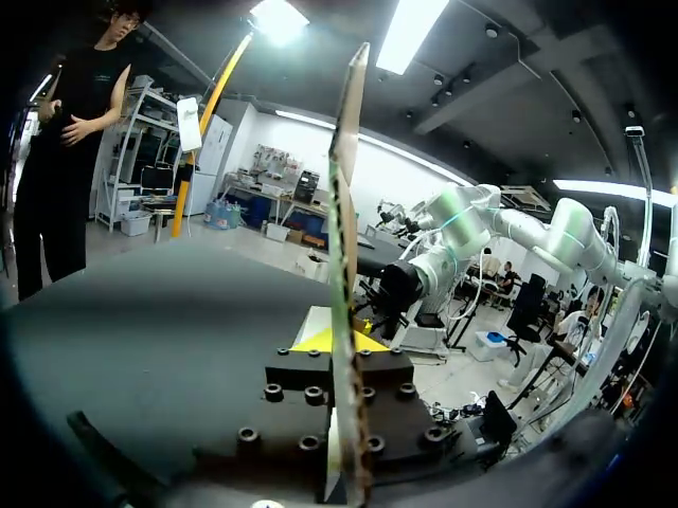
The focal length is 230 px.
range to the surface at (462,400) ... 1.2 metres
the surface at (456,142) camera range ... 4.2 metres
the surface at (462,400) ↔ the surface at (456,142) distance ... 4.9 metres
true distance the surface at (221,321) to the surface at (373,131) ... 4.6 metres
real distance the surface at (332,60) to the surface at (495,151) ... 3.7 metres
which nearer the surface at (373,131) vs the surface at (462,327) ... the surface at (462,327)
the surface at (495,151) vs the surface at (332,60) closest ... the surface at (332,60)
